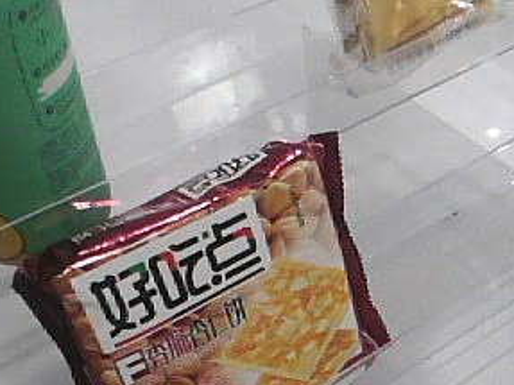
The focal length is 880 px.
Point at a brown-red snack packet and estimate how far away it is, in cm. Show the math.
Location: (206, 312)
Edges: (76, 381), (354, 244)
Size in the image = √((354 − 76)² + (381 − 244)²) = 310 px
Physical size ≈ 13.7 cm
Distance = focal length × physical size / size in the image = 880 × 13.7 / 310 = 38.9 cm
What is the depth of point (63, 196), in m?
0.345
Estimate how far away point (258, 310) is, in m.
0.376
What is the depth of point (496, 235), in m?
0.518
